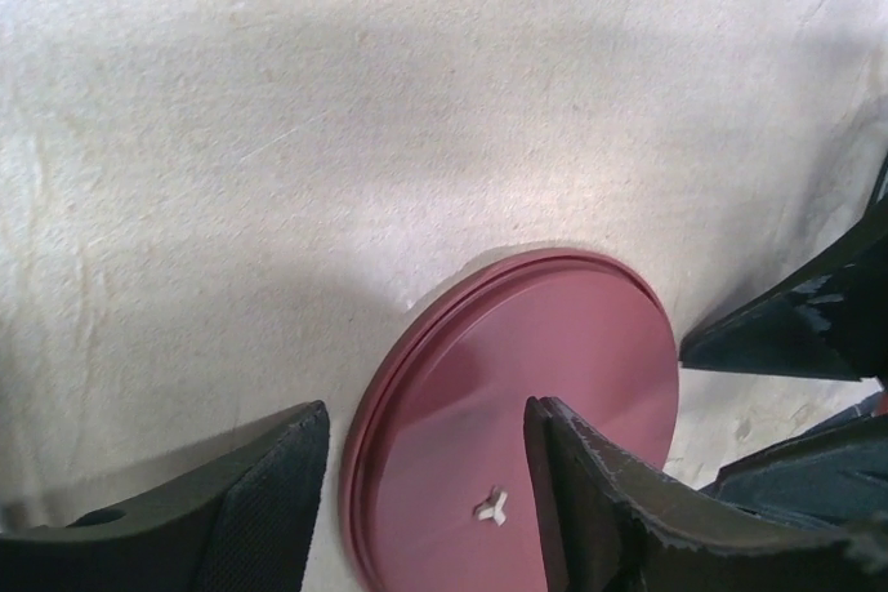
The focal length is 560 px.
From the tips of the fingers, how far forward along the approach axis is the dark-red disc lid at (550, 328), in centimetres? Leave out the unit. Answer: 3.3
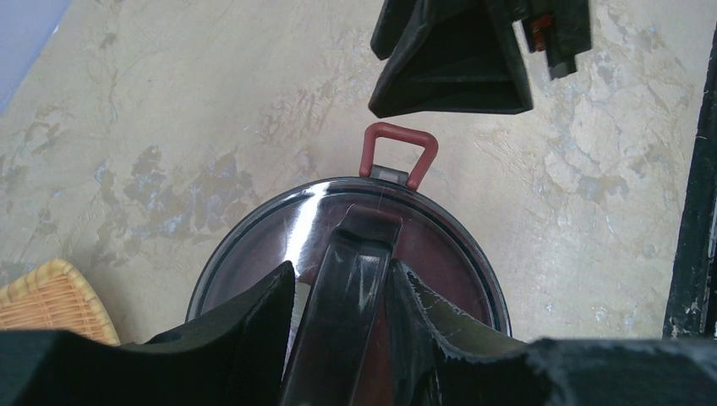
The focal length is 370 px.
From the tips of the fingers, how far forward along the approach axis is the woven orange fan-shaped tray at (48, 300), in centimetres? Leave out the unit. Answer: 7.2
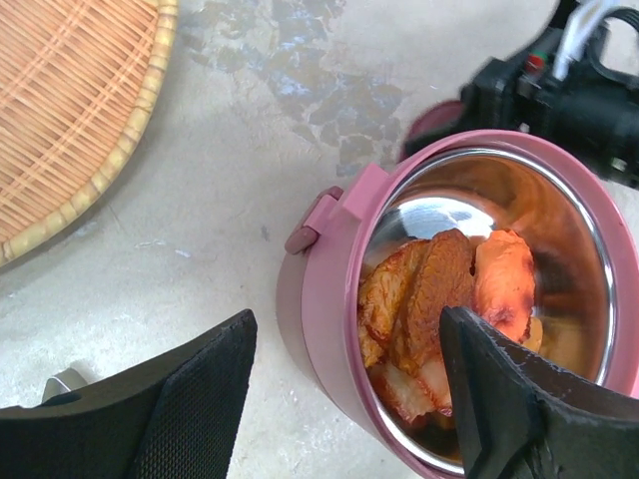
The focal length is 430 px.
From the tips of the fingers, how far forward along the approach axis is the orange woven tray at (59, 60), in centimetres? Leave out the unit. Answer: 16.0
